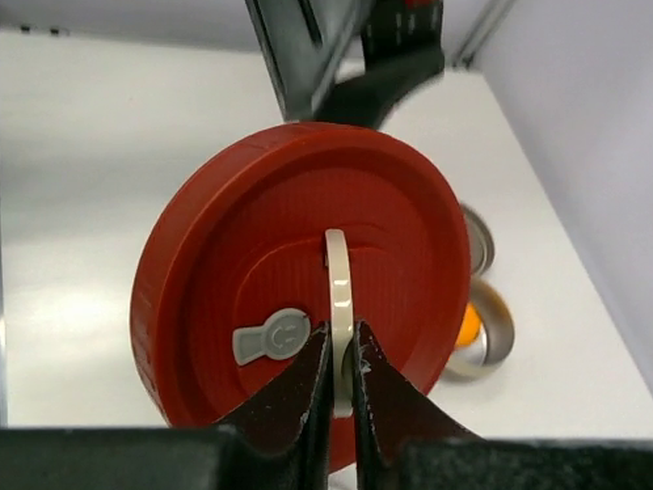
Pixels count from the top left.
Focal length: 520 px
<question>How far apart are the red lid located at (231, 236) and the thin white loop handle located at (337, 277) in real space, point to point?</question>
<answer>3.1 cm</answer>
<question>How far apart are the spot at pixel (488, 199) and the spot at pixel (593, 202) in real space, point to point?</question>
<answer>15.1 cm</answer>
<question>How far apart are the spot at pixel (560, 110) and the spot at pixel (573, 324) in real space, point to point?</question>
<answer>31.8 cm</answer>
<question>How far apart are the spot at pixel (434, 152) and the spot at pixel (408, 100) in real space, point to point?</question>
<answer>9.8 cm</answer>
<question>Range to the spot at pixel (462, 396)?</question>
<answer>54.1 cm</answer>
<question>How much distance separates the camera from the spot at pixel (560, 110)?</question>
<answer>74.5 cm</answer>
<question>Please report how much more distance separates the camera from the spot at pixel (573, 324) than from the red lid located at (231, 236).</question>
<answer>51.1 cm</answer>
